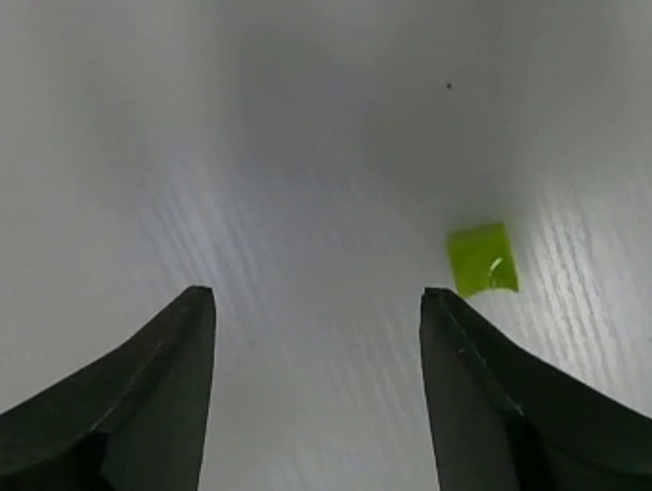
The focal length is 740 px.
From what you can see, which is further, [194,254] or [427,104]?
[194,254]

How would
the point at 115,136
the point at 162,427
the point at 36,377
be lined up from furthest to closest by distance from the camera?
the point at 36,377 > the point at 115,136 > the point at 162,427

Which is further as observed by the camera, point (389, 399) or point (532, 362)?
point (389, 399)

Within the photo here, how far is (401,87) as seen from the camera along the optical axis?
0.191 m

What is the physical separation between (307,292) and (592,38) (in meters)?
0.102

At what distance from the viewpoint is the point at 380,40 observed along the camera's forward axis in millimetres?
189

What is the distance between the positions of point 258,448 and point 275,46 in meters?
0.122

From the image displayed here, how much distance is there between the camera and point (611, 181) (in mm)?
189

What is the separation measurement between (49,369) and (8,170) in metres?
0.065

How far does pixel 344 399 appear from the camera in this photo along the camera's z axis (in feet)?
0.730

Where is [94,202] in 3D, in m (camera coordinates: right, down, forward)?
(-0.068, -0.013, 0.218)

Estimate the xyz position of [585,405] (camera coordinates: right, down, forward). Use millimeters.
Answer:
(31, 19, 88)

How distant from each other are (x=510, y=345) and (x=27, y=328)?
0.174 metres

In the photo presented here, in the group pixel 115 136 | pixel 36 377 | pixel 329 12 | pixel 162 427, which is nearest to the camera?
pixel 162 427

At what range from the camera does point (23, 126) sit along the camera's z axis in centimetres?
21.5

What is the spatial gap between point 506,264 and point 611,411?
108mm

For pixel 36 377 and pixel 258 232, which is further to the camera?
pixel 36 377

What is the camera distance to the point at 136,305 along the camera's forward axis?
226 millimetres

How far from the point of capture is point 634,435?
0.257 feet

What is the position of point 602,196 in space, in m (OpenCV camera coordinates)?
(0.072, -0.013, 0.190)

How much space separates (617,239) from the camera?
0.634ft

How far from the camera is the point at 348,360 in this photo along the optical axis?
21.8 cm

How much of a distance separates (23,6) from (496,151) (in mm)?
137
